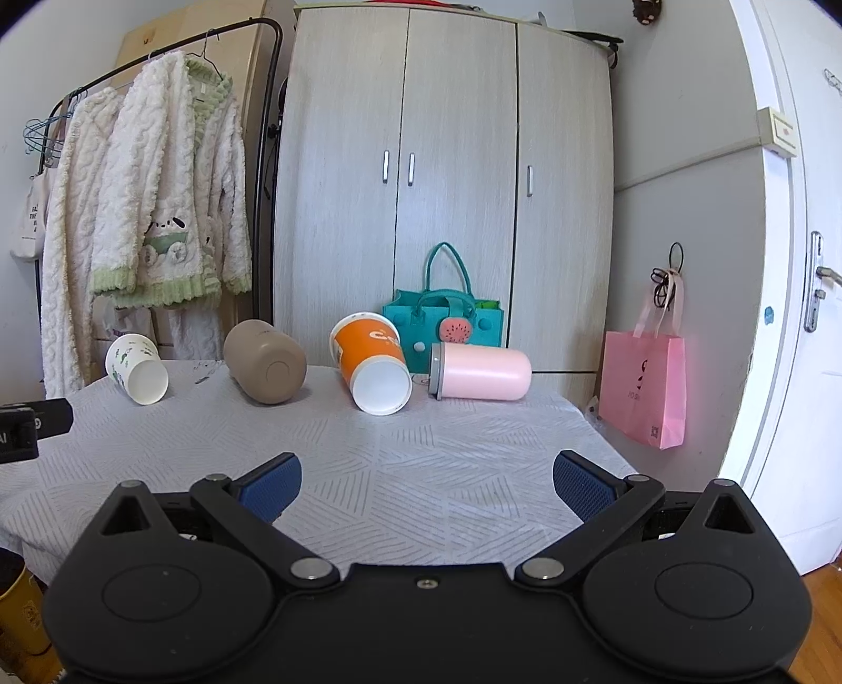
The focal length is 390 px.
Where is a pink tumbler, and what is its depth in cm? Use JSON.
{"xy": [463, 371], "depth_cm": 42.4}
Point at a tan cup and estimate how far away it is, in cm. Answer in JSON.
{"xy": [267, 362], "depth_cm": 36.6}
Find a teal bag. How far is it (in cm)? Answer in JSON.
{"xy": [416, 314], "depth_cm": 92.8}
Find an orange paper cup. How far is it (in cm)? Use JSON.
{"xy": [367, 352], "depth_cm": 38.8}
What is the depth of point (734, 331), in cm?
62.3
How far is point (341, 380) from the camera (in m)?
0.477
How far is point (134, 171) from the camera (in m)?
0.559
